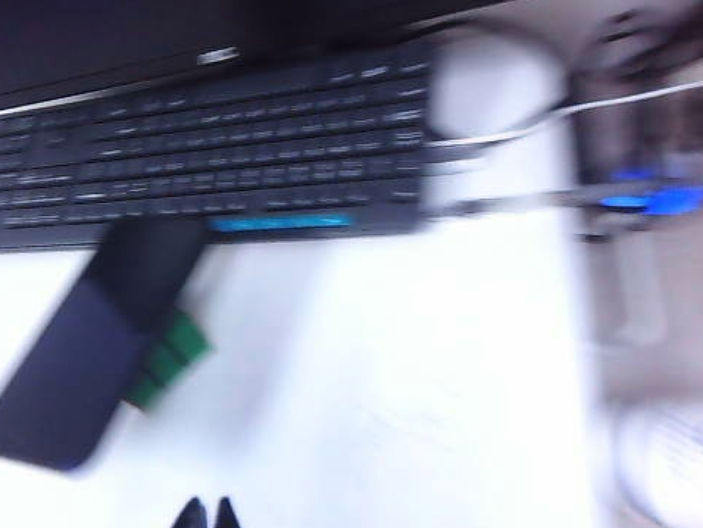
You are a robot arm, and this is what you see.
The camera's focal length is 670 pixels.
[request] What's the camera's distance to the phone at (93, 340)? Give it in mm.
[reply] 369mm
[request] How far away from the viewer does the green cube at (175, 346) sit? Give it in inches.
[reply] 15.7in
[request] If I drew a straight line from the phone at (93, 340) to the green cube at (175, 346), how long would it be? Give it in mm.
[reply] 52mm
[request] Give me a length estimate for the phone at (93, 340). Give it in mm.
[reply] 163mm
